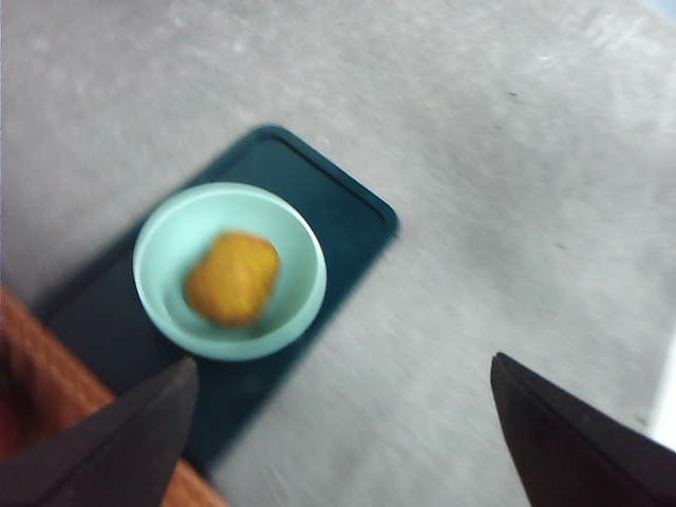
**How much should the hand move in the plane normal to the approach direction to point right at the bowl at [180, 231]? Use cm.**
12.2 to the left, 3.6 down

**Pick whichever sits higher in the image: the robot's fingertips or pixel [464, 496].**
the robot's fingertips

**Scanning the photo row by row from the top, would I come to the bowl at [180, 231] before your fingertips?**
yes

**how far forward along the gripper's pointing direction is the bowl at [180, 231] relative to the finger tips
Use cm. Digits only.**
22.8

